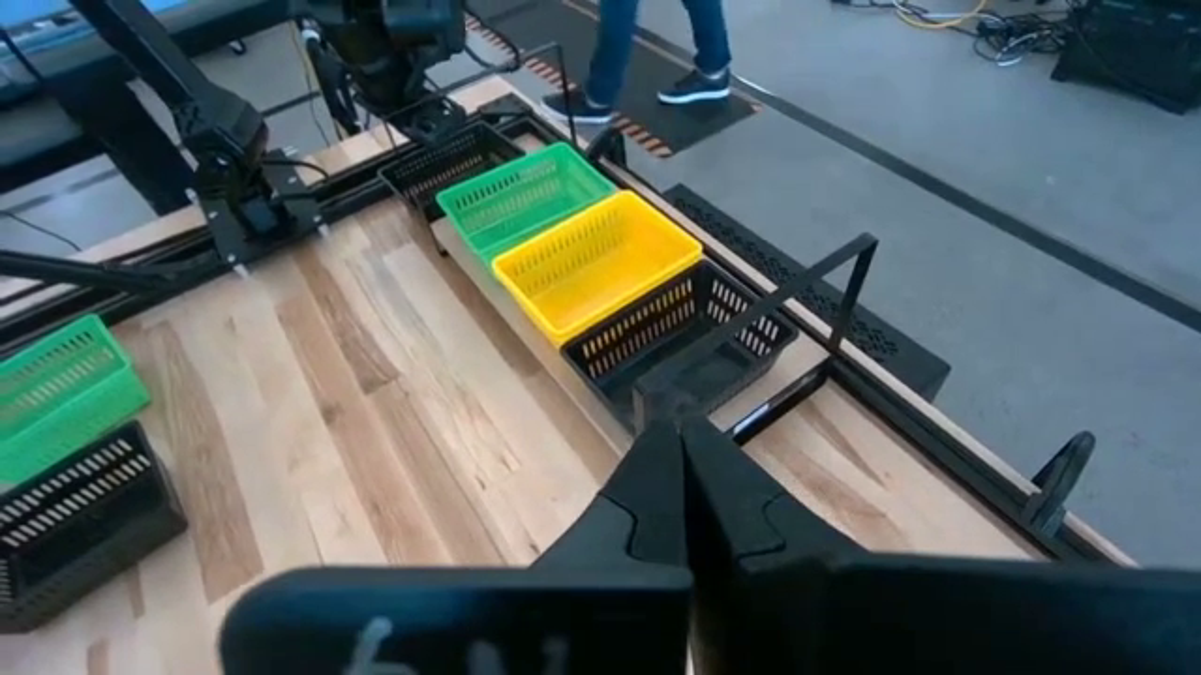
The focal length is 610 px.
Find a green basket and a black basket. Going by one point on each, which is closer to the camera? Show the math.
Green basket: at (539, 188), depth ≈ 66.0 cm
Black basket: at (89, 514), depth ≈ 53.5 cm
Depths: 53.5 < 66.0
Answer: black basket
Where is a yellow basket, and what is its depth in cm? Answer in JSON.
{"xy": [597, 261], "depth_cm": 60.4}
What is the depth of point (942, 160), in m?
2.12
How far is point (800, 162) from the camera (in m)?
2.18
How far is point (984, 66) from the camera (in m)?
2.48
